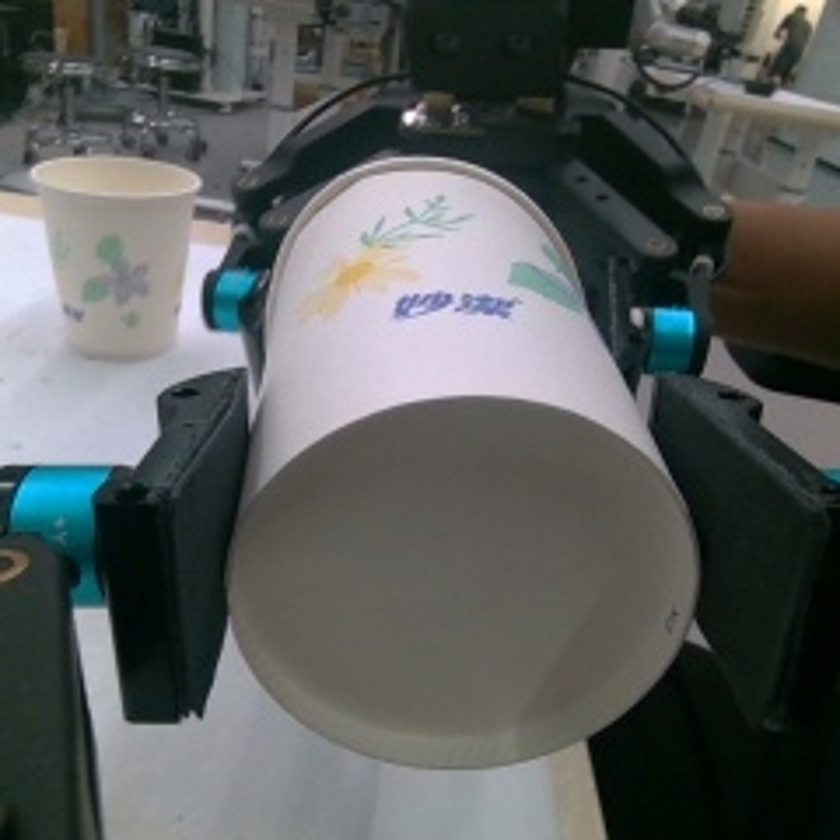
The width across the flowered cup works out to 6 centimetres.
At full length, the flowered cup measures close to 10 centimetres.
